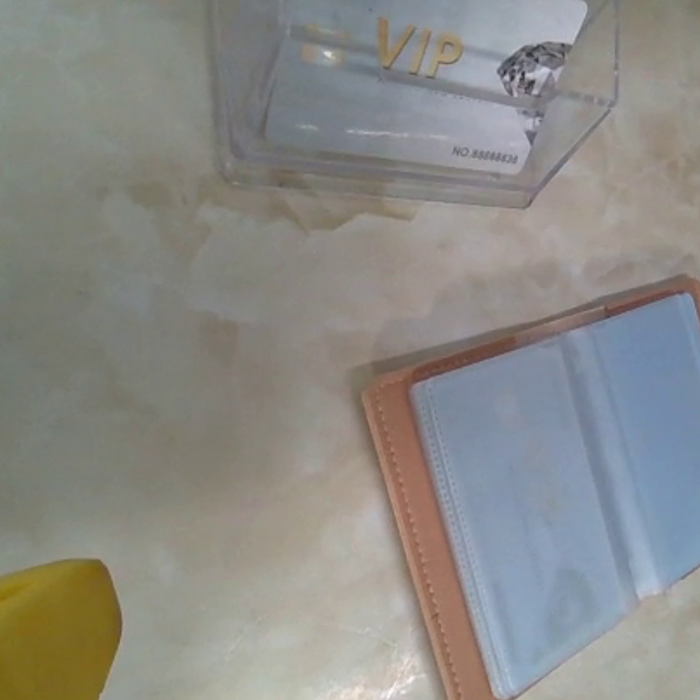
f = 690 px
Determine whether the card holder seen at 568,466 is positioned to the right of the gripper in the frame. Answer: Yes.
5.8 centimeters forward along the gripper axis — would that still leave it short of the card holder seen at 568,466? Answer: Yes.
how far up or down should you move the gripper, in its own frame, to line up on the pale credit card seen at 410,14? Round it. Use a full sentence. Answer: The up/down offset of the pale credit card seen at 410,14 from the tool axis, in the gripper's frame, is 3 inches up.
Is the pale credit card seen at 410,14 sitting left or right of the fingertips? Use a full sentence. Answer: For alignment with the pale credit card seen at 410,14, the direction of travel is left.
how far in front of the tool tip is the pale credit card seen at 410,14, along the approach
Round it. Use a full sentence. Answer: The approach-axis offset between the TCP and the pale credit card seen at 410,14 is 5 inches.
